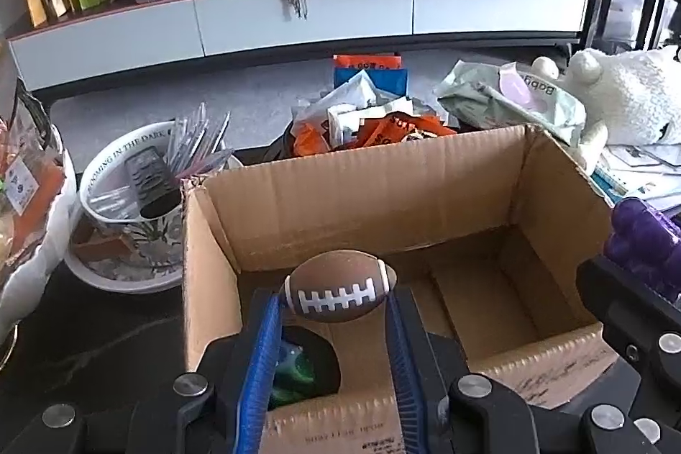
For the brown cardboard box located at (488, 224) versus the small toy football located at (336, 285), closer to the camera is the small toy football.
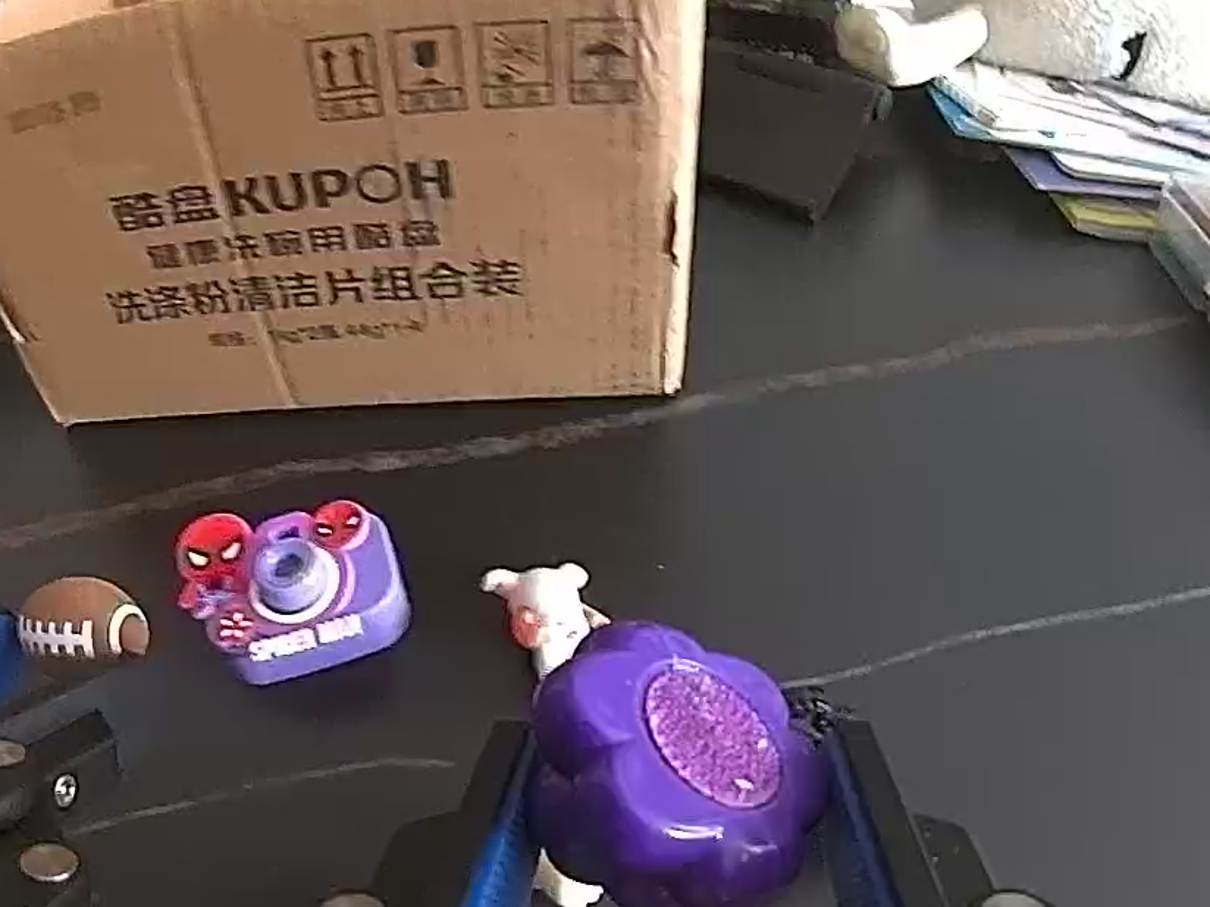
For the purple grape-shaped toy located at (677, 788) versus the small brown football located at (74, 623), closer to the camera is the purple grape-shaped toy.
